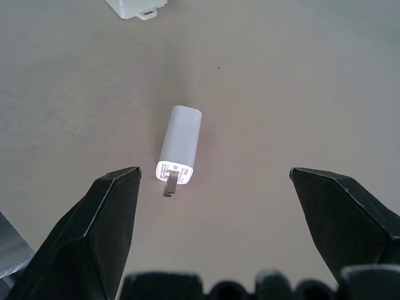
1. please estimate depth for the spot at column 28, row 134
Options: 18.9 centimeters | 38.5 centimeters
18.9 centimeters
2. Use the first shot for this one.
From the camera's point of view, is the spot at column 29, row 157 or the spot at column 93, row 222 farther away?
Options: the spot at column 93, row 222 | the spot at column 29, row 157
the spot at column 29, row 157
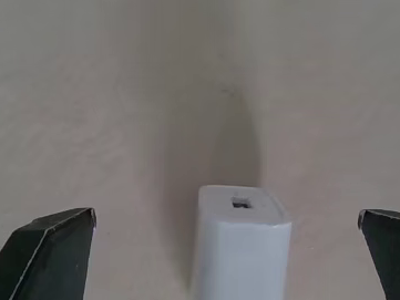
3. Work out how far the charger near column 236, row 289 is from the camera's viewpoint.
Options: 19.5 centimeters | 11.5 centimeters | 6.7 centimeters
11.5 centimeters
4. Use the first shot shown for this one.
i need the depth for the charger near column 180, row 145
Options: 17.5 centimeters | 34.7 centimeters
17.5 centimeters
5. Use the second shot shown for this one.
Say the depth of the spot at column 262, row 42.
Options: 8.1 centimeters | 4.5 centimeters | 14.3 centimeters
14.3 centimeters
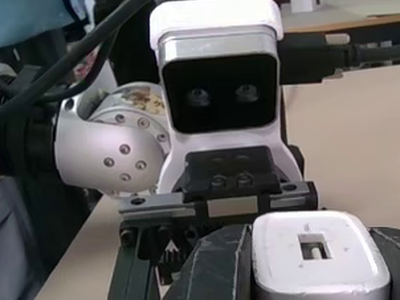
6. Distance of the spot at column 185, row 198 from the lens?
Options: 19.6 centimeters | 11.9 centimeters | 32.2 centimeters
19.6 centimeters
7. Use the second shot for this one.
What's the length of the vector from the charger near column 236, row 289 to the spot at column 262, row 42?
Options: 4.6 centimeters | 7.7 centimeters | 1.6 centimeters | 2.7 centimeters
7.7 centimeters
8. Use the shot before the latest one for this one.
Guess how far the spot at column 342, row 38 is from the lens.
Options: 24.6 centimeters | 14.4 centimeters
14.4 centimeters
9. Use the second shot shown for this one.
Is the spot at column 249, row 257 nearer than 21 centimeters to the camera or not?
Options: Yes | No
Yes
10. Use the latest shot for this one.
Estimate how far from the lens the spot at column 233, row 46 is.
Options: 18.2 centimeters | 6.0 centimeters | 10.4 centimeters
18.2 centimeters
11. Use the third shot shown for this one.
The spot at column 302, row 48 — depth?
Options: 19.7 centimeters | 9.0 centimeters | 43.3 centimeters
19.7 centimeters
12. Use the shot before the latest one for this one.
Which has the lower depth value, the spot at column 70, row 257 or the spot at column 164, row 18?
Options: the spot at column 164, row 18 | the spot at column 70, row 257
the spot at column 70, row 257
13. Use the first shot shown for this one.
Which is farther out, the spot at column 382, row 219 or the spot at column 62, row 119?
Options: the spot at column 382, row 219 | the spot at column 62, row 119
the spot at column 62, row 119
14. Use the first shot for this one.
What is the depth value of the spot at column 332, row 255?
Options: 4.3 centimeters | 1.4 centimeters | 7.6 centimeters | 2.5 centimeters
7.6 centimeters
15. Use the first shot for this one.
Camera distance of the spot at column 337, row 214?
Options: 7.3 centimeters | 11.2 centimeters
7.3 centimeters
